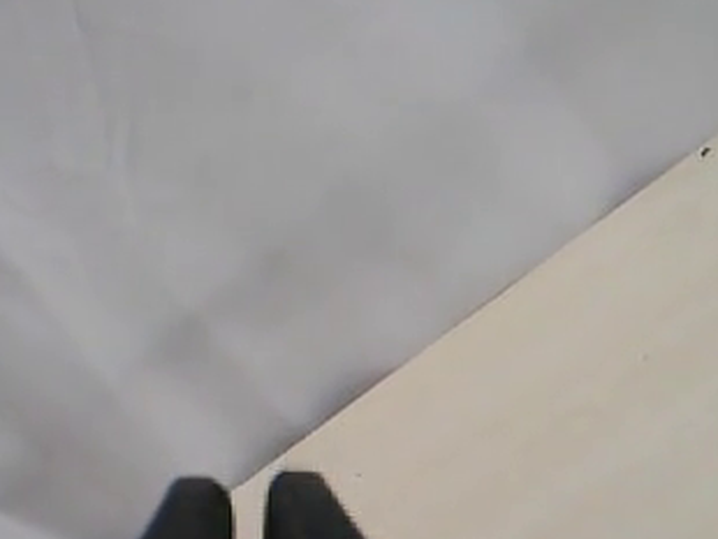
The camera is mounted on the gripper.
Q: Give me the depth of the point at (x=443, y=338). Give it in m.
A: 0.732 m.
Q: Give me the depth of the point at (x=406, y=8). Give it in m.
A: 0.650 m.
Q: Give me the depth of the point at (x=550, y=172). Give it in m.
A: 0.704 m.
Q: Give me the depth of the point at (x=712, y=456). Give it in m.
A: 0.485 m.
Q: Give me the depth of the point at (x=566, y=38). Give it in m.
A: 0.675 m.
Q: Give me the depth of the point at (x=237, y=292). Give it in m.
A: 0.697 m.
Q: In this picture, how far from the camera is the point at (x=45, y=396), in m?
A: 0.690 m.
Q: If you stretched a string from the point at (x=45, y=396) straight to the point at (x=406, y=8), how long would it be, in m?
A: 0.317 m.
